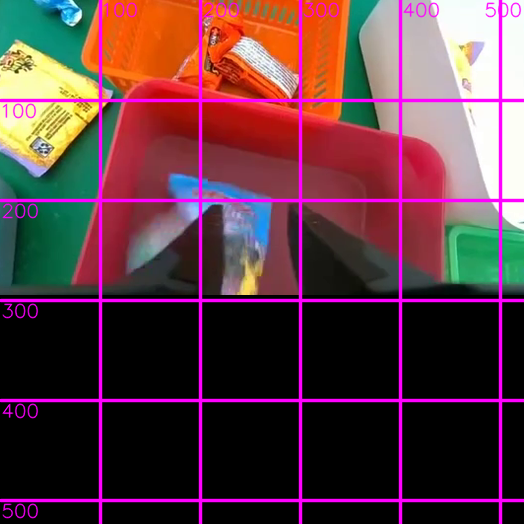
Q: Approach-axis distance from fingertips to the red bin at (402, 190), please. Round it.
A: 9 cm
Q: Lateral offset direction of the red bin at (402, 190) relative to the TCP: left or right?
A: Right
